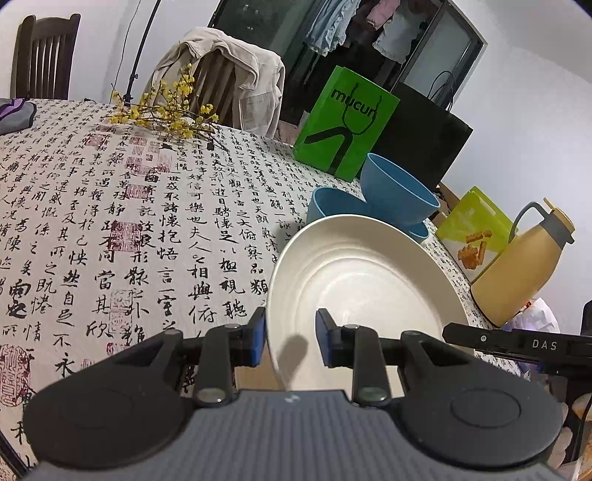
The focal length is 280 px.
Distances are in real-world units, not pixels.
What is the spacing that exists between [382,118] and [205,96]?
89.4 centimetres

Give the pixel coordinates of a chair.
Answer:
[229,74]

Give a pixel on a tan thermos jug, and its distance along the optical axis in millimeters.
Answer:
(525, 266), 462 millimeters

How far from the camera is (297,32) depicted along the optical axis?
1.623 meters

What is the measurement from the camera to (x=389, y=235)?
0.235 meters

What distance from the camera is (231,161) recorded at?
53.3 cm

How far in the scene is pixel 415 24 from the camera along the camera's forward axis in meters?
2.144

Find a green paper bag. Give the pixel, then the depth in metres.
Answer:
[344, 122], 0.637 metres

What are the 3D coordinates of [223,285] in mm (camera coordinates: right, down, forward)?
(-76, 43, 296)

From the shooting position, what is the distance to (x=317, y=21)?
2.013 meters

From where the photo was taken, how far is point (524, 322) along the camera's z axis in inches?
18.46

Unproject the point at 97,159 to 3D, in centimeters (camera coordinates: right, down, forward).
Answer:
(-31.8, -14.1, 34.9)

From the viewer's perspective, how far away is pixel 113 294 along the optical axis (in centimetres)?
22.0

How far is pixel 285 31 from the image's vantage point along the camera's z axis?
1611mm

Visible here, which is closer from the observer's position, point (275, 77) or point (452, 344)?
point (452, 344)

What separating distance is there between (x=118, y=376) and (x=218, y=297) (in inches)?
8.90

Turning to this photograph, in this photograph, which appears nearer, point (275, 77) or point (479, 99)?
point (275, 77)

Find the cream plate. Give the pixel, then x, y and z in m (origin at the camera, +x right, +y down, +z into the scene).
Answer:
[366, 274], at (0.060, 0.023, 0.222)

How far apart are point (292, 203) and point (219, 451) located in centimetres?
48.2

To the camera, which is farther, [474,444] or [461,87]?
[461,87]
